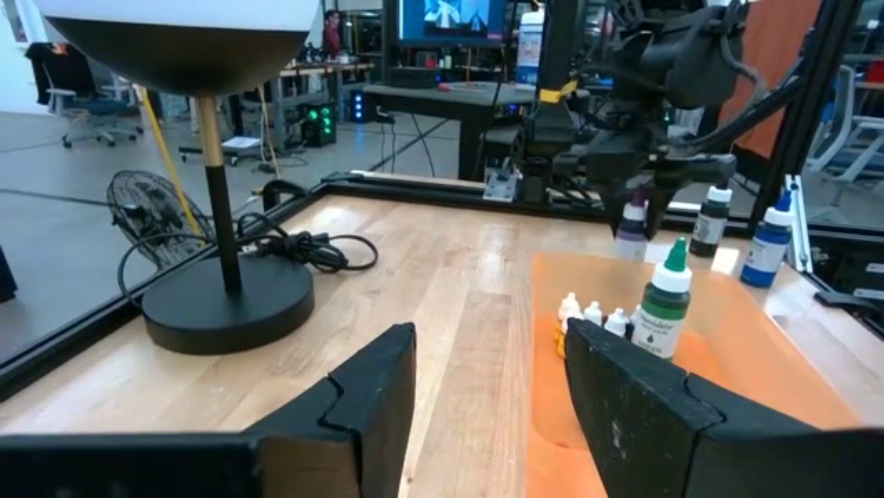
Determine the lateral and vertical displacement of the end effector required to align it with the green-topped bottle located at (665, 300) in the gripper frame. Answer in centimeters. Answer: 14.5 cm right, 8.4 cm down
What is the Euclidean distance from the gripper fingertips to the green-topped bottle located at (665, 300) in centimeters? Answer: 25.3 cm
